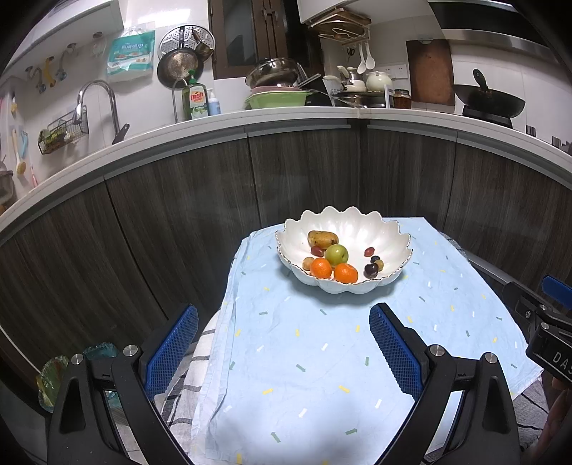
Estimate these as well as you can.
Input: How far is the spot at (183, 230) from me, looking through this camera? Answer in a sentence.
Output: Along the camera's viewing axis, the spot at (183, 230) is 55.6 cm out.
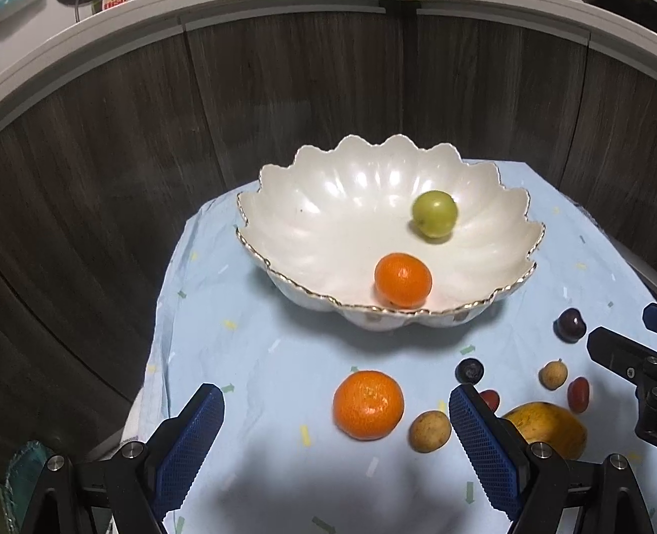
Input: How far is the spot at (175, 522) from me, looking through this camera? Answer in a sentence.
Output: Along the camera's viewing axis, the spot at (175, 522) is 13.2 cm out.
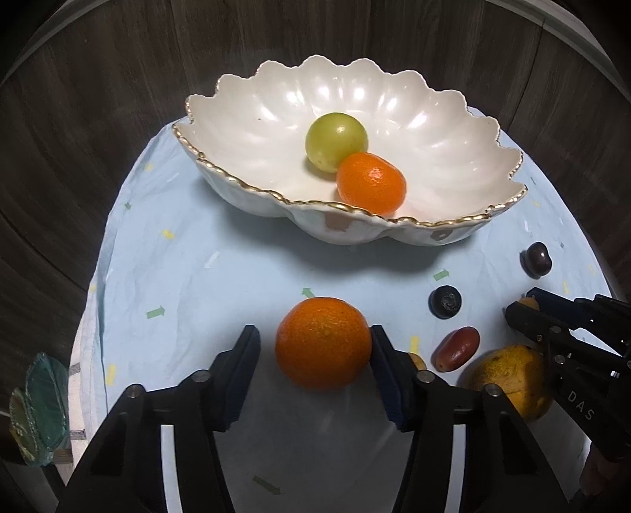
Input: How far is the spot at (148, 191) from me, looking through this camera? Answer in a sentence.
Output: Along the camera's viewing axis, the spot at (148, 191) is 18.1 cm out.
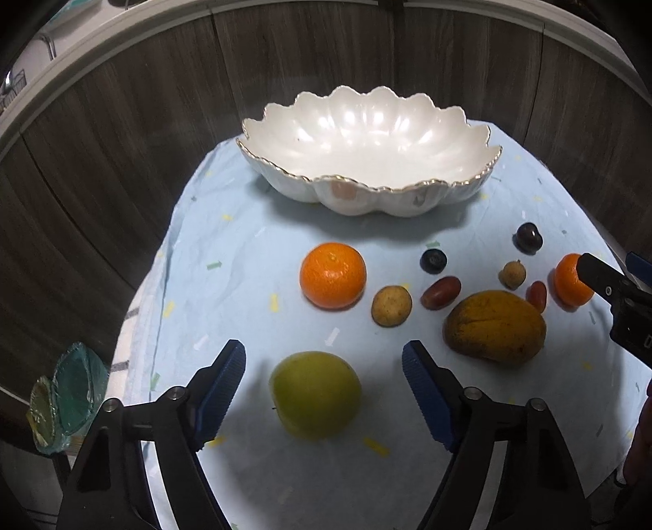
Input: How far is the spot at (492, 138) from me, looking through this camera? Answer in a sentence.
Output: Along the camera's viewing axis, the spot at (492, 138) is 31.9 cm out.
